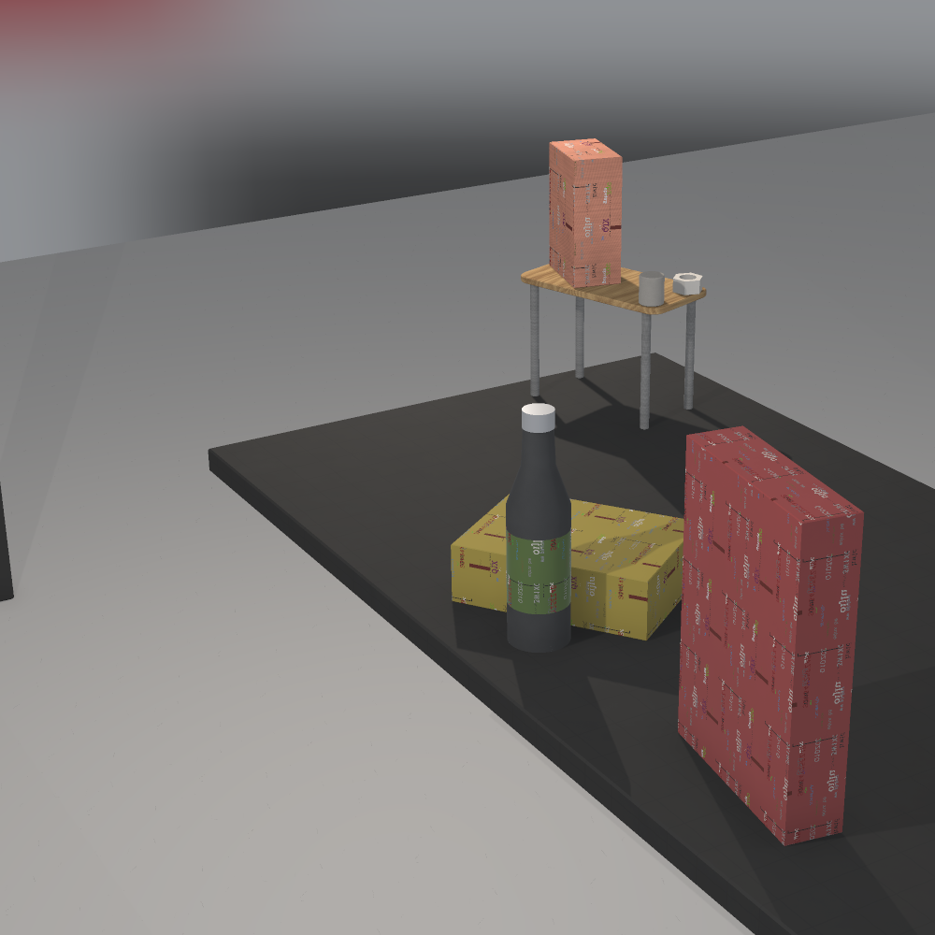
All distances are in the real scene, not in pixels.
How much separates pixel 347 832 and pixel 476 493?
108.1cm

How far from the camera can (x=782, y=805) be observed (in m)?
1.486

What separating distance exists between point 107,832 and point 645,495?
4.354 ft

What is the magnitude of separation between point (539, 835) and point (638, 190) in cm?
399.3

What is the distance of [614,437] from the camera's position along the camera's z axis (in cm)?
228.4

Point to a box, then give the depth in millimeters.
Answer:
[604, 567], 1816 millimeters

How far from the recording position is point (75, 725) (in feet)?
11.060

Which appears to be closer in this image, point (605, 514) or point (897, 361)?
point (605, 514)

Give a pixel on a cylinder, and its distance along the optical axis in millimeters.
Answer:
(651, 289), 2232 millimeters

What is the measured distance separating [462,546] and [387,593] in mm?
101

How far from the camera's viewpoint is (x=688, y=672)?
5.297 feet

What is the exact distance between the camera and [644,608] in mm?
1797

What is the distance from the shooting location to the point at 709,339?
5.211 metres

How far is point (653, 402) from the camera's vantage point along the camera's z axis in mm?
2388

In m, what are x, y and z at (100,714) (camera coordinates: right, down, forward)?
(-0.648, 0.437, 3.403)

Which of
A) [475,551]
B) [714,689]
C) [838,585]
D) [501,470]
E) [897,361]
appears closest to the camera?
[838,585]

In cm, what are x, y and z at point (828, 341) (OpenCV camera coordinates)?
(97.1, -33.8, 518.0)

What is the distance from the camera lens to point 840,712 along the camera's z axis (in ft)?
4.805

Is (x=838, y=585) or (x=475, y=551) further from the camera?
(x=475, y=551)
